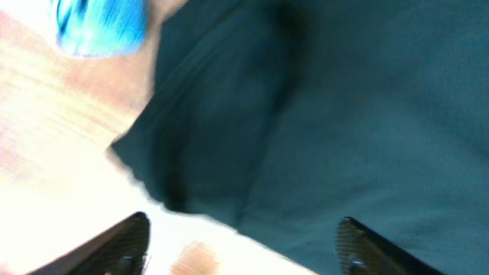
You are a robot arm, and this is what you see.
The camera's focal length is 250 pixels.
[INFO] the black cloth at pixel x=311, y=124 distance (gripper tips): 4 inches
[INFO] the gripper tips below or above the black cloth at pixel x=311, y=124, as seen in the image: below
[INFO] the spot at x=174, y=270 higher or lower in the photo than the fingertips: lower
